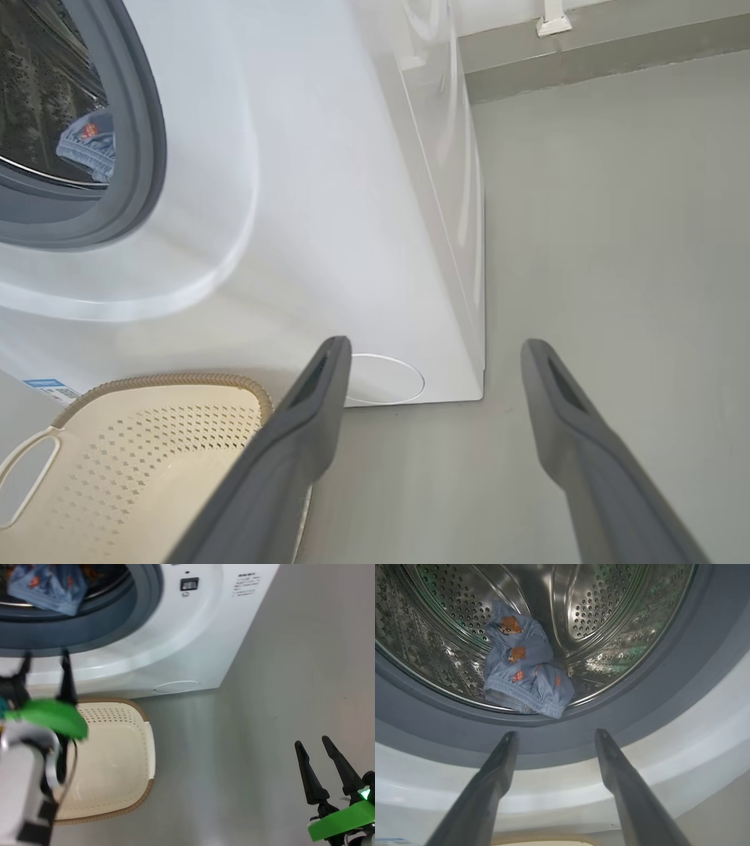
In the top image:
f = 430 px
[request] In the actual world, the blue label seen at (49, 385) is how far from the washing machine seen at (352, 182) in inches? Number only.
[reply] 19.9
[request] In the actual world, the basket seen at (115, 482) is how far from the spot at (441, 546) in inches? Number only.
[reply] 14.7
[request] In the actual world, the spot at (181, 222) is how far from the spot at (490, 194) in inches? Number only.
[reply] 19.0
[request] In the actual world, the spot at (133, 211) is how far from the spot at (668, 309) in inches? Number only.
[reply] 20.2
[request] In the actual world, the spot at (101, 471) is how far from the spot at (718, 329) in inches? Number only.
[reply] 26.6
